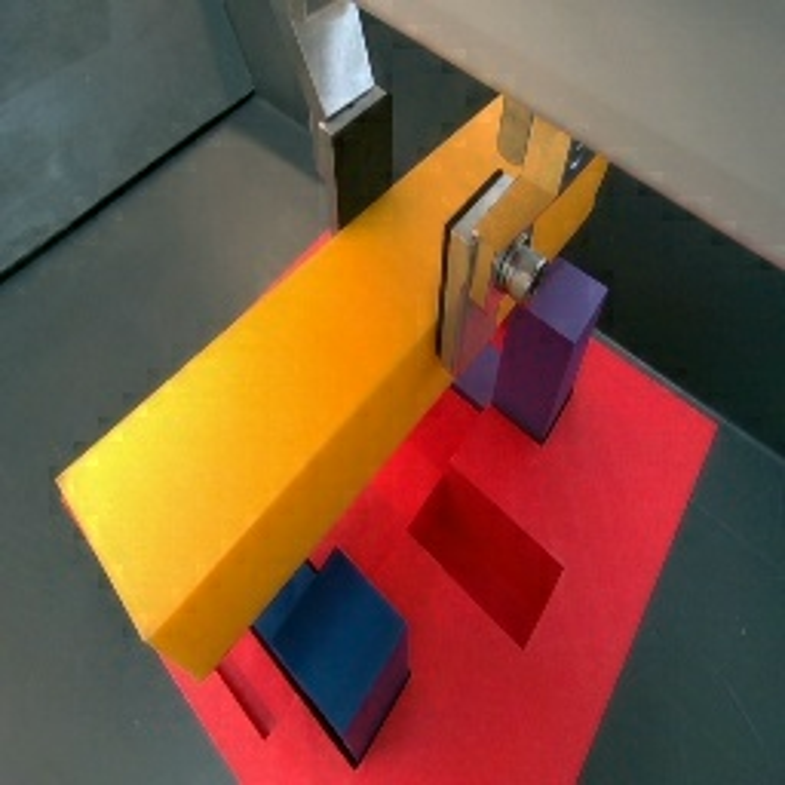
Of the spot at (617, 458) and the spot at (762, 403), the spot at (762, 403) is lower.
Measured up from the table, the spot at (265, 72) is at 1.0 inches.
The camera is 10.1 inches above the table.
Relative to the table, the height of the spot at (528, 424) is 2.3 inches.
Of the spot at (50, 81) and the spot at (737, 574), the spot at (737, 574) is lower.
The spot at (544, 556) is 2.0 inches above the table.
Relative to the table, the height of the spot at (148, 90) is 1.4 inches.
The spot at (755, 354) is 1.6 inches above the table.
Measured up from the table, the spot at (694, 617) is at 0.0 inches.
